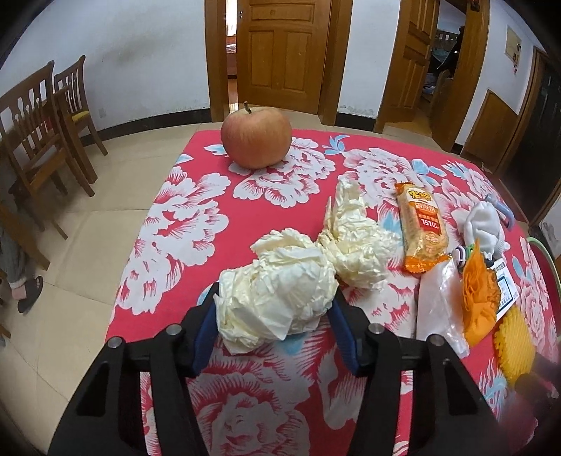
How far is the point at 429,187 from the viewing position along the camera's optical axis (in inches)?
8.64

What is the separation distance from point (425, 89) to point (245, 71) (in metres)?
2.900

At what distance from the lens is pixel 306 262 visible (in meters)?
0.092

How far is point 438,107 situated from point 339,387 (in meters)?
2.978

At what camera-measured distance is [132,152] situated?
4.251ft

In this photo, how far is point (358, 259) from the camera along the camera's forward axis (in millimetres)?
103

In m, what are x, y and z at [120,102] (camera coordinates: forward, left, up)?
(1.237, 1.377, 1.126)

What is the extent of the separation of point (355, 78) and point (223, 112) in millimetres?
1061

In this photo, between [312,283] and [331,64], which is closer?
[312,283]

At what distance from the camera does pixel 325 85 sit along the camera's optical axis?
1373 millimetres

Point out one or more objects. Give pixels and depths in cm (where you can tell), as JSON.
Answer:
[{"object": "orange net", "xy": [479, 291]}, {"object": "crumpled cream paper wad", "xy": [277, 291], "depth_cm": 8.8}, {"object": "apple", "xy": [257, 137], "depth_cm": 17.7}, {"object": "clear bag", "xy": [438, 302]}, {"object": "snack packet", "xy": [421, 228], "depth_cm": 14.7}]

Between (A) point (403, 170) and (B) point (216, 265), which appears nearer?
(B) point (216, 265)

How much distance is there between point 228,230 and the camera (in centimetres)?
16.4

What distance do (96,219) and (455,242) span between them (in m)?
1.412

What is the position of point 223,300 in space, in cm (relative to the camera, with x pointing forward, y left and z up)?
(9.6, 2.6, -3.2)

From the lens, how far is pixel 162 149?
1.283 m

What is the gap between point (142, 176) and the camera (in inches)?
43.57

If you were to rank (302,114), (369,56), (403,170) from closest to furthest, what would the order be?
(403,170) < (369,56) < (302,114)
